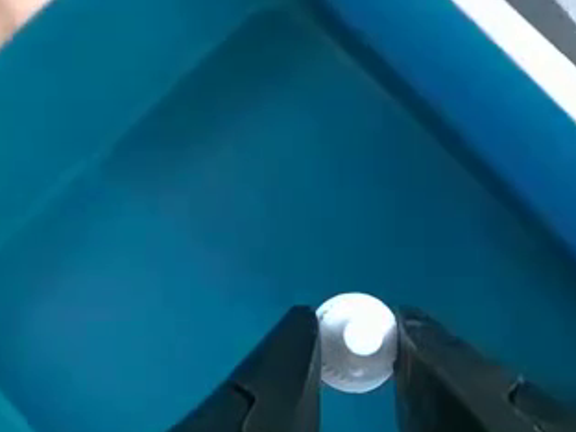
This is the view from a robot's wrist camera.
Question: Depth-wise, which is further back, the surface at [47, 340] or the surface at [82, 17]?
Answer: the surface at [47, 340]

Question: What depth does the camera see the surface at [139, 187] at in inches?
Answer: around 8.2 inches

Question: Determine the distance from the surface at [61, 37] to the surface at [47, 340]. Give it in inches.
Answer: around 4.0 inches

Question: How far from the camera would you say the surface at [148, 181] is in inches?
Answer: around 8.2 inches

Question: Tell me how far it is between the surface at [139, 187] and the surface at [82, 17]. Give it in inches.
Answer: around 2.6 inches

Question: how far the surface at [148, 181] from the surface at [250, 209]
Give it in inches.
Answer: around 1.4 inches

